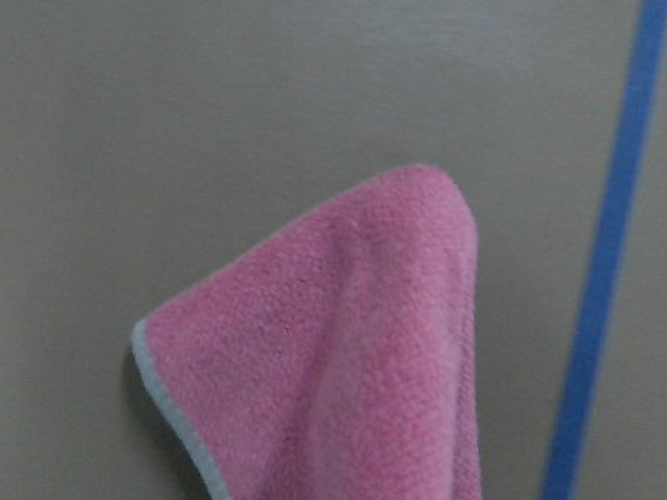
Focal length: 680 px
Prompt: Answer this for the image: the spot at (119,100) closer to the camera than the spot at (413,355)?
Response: No.

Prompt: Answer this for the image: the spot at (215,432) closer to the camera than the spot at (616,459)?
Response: Yes.

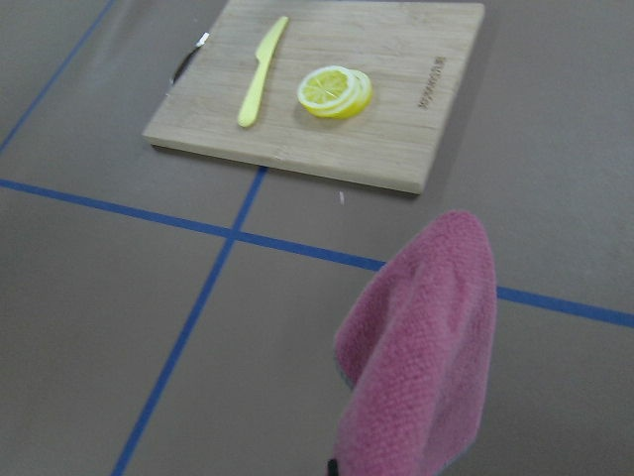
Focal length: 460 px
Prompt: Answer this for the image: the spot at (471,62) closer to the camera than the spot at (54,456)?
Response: No.

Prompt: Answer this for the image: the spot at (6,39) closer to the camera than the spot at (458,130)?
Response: No.

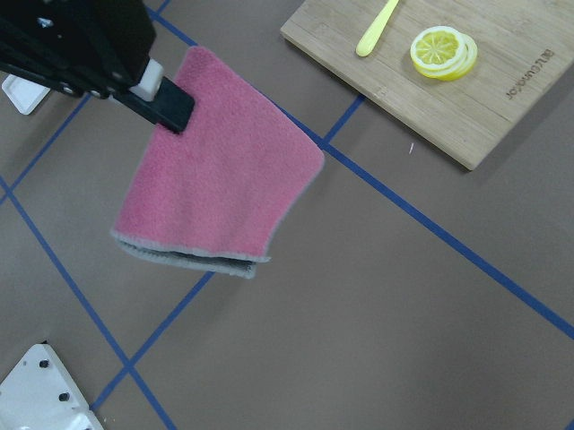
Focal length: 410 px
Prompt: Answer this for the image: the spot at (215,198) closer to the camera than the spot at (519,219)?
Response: Yes.

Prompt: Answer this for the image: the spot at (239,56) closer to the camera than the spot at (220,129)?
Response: No.

